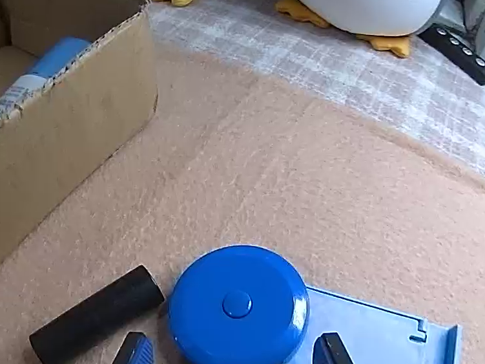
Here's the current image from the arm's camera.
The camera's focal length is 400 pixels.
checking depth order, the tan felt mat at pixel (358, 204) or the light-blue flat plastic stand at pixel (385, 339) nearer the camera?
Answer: The light-blue flat plastic stand, it seems.
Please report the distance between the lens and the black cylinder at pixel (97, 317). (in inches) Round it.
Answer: 5 inches.
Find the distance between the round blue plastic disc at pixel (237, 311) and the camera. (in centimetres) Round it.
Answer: The depth is 14 centimetres.
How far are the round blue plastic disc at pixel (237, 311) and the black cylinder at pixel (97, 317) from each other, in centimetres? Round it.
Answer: Looks like 5 centimetres.
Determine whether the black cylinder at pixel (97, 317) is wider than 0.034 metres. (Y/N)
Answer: N.
